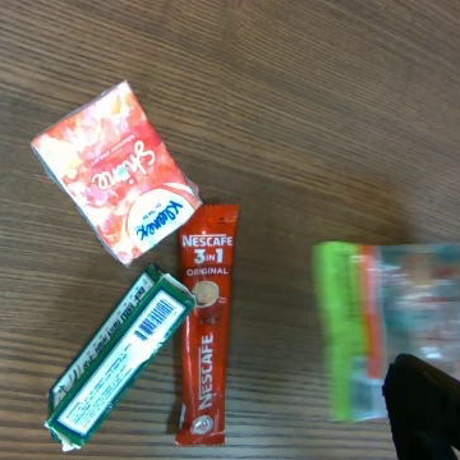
Along the gripper's pointing direction, would the teal packet @ x=157, y=304 lie beyond a 200 millimetres advance? Return a boolean. false
need to line the fingers up with the teal packet @ x=157, y=304, which way, left or right? left
